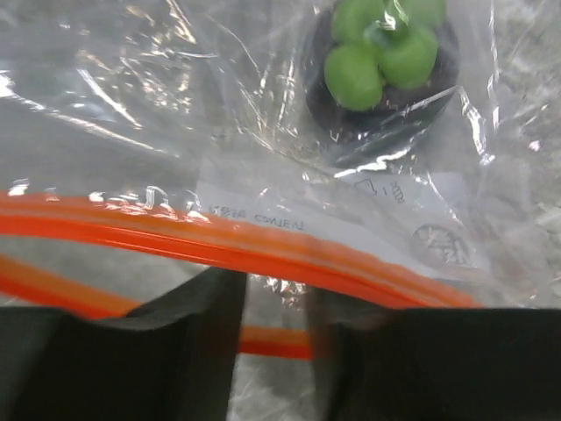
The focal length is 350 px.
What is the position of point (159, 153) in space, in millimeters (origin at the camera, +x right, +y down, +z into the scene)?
(-68, -30, 183)

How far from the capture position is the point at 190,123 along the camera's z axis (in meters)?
0.184

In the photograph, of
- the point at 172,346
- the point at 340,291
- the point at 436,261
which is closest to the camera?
the point at 172,346

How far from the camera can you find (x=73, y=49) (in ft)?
0.624

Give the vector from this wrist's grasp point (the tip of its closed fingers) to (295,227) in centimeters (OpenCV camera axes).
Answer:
(0.9, -0.9, 2.5)

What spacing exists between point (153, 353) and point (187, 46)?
0.180 metres

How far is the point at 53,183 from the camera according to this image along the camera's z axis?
18.5cm

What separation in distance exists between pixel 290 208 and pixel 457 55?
119mm

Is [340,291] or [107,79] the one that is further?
[107,79]

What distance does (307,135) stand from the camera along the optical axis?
18.0cm

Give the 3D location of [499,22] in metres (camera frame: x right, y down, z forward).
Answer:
(0.112, -0.099, 0.180)

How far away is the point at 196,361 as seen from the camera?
6.5 cm

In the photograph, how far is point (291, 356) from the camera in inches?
6.70

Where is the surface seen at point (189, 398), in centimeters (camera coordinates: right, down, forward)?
(-1.9, 3.7, 6.7)

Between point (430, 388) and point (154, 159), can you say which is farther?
point (154, 159)

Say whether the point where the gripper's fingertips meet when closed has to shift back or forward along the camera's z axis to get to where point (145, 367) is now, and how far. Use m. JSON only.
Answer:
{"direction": "back", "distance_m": 0.099}

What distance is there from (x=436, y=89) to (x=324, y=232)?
0.090 meters

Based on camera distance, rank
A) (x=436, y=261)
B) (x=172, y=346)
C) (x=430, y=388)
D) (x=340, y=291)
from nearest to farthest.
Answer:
(x=430, y=388) < (x=172, y=346) < (x=340, y=291) < (x=436, y=261)

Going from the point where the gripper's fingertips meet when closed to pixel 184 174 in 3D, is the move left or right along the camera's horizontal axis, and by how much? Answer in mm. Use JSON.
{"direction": "left", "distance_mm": 49}

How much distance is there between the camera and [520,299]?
168 millimetres

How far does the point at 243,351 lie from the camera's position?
17.0 centimetres

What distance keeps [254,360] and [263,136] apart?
11.4 centimetres

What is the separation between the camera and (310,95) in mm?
181

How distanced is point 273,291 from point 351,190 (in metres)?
0.065

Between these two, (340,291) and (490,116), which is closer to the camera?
(340,291)

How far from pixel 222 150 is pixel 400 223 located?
0.325 feet

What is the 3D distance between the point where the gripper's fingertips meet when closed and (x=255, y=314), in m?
0.044
